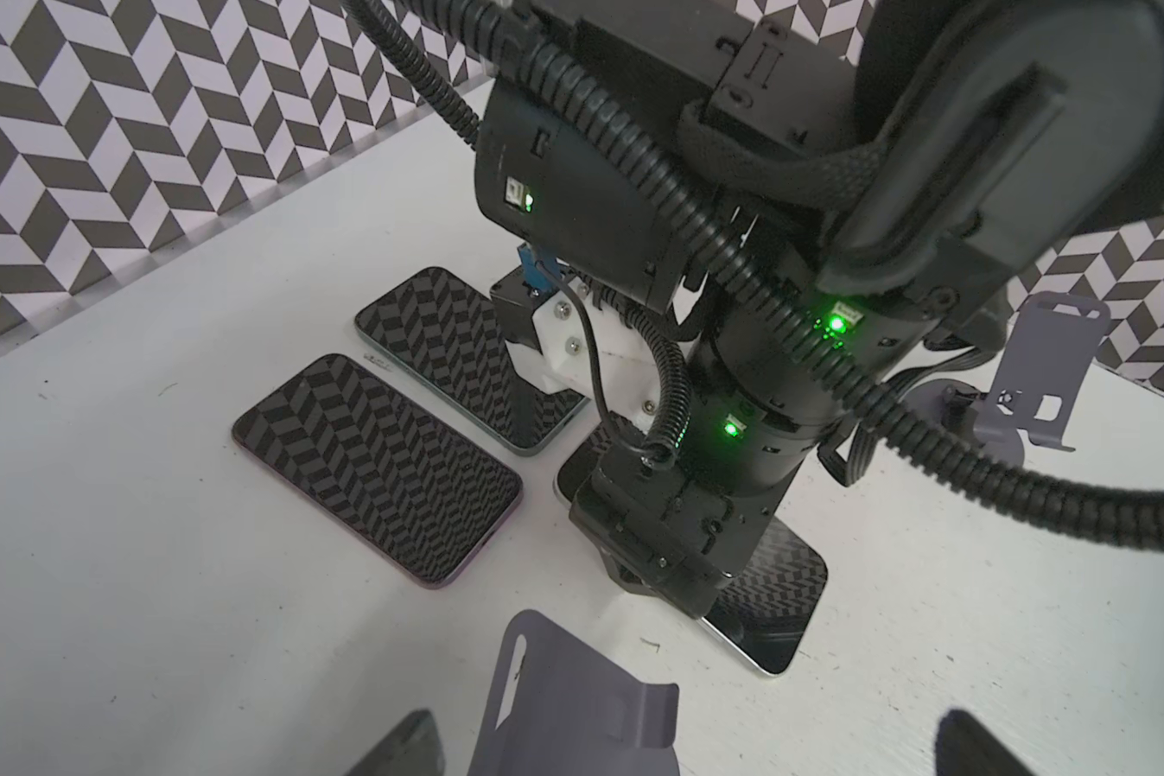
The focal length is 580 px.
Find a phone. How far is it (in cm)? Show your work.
Position in the image: (392, 473)
Opposite edges: (281, 385), (485, 541)
Size in the image = √((485 − 281)² + (541 − 385)²) = 257 px
Actual size ≈ 14.8 cm
Depth = focal length × actual size ÷ size in the image = 580 × 14.8 ÷ 257 = 33.4 cm
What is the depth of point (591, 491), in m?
0.229
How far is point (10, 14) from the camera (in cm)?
30.2
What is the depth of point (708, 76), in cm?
12.4
